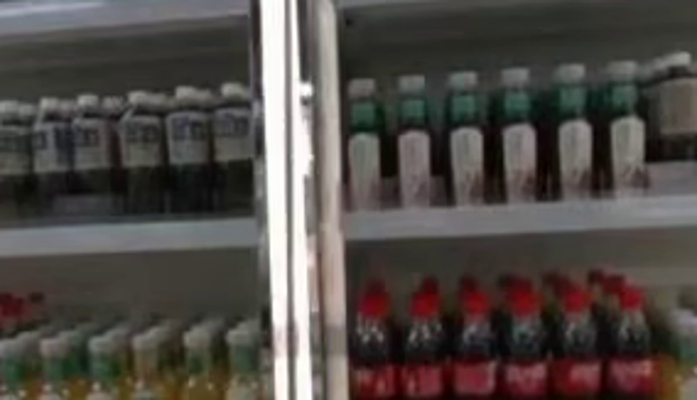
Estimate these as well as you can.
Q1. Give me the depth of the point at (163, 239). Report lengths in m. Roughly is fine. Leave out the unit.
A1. 1.16

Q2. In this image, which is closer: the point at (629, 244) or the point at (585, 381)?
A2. point at (585, 381)

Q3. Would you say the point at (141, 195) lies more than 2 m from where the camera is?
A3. no

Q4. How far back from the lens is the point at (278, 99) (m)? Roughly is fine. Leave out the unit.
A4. 1.05

